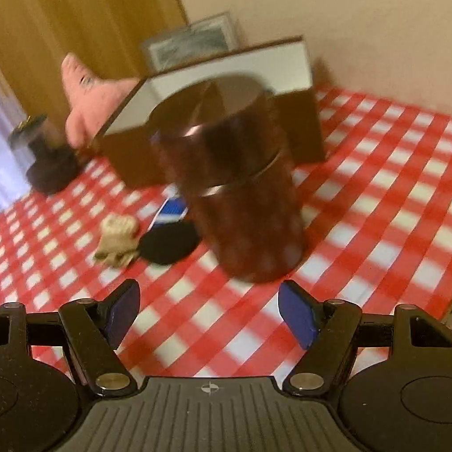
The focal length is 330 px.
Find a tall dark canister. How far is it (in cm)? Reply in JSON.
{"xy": [218, 141], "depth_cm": 23.4}
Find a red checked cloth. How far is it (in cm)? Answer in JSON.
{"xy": [398, 205], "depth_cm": 34.8}
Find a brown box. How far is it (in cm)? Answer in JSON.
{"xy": [280, 63], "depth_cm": 58.4}
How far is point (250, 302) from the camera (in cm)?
33.4
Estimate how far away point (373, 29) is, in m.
0.45
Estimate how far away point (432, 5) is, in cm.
33.2
